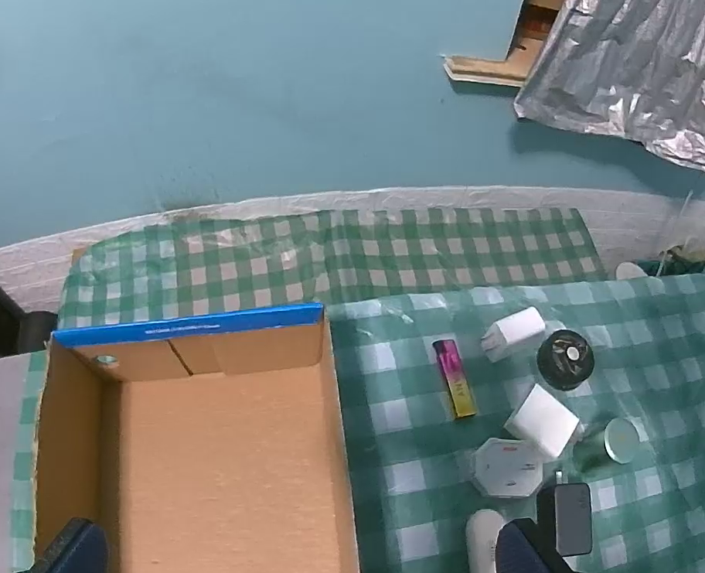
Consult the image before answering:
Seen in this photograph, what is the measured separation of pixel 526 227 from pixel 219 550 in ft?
2.926

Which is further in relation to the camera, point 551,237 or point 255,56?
point 551,237

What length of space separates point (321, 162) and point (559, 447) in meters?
0.655

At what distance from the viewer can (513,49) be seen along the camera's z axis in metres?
0.733

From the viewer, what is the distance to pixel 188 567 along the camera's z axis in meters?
0.328

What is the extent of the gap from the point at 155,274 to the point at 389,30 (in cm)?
61.7

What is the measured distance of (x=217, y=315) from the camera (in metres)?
0.339

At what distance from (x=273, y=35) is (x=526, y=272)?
2.167 feet

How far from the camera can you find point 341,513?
33.4cm

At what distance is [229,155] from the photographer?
811 millimetres

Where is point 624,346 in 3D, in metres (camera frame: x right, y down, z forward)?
(0.318, 0.053, 0.483)

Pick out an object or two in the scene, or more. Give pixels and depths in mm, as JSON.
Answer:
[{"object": "empty cardboard box", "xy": [226, 505], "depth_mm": 362}]

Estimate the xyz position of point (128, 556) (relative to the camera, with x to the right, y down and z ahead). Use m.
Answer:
(-0.193, 0.228, 0.326)

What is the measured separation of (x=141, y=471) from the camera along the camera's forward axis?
1.212ft

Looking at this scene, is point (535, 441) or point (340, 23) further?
point (340, 23)

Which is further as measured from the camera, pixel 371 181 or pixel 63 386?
pixel 371 181

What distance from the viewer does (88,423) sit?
0.358 m

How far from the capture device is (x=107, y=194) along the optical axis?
2.675ft
